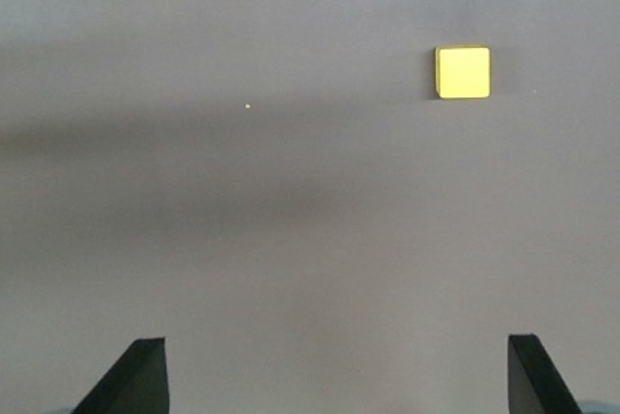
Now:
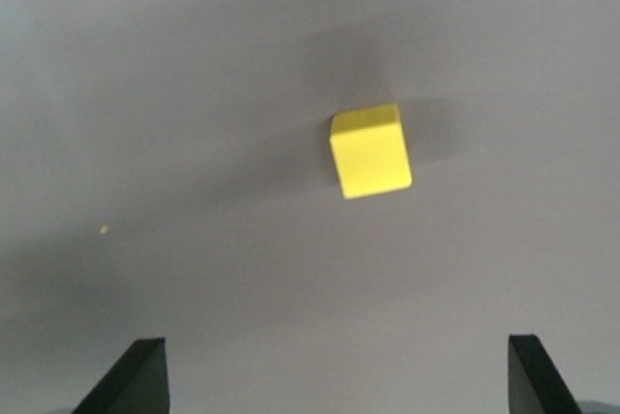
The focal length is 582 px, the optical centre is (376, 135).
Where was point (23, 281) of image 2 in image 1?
[169, 138]
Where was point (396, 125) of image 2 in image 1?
[485, 48]
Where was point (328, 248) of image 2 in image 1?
[408, 150]
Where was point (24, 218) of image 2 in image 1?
[188, 86]
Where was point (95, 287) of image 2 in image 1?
[223, 152]
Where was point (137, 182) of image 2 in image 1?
[280, 72]
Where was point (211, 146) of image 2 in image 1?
[342, 54]
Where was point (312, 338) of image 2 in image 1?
[379, 225]
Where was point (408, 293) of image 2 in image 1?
[460, 198]
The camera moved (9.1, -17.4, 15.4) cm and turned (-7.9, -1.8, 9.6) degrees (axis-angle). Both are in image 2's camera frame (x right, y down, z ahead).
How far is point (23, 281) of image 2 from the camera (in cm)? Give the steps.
Same point in image 1: (169, 138)
Lens distortion: small
Corrected for the turn = (169, 138) rotated by (7.9, 1.8, -9.6) degrees = (185, 91)
Shift in y = 91 - 281 = -190 px
Pixels from centre = 91 - 135 = -44 px
Depth = (focal length * move down - pixels from centre * move ahead) / shift = (582 * (-17.4) - (-44) * 15.4) / (-190) = (-10126.8 - (-677.6)) / (-190) = -9449.2 / (-190) = 49.7 cm
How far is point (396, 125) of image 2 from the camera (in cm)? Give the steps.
Same point in image 1: (485, 48)
Lens distortion: small
Corrected for the turn = (485, 48) rotated by (7.9, 1.8, -9.6) degrees = (484, -56)
Shift in y = -56 - 125 = -181 px
Pixels from centre = -56 - 135 = -191 px
Depth = (focal length * move down - pixels from centre * move ahead) / shift = (582 * (-17.4) - (-191) * 15.4) / (-181) = (-10126.8 - (-2941.4)) / (-181) = -7185.4 / (-181) = 39.7 cm
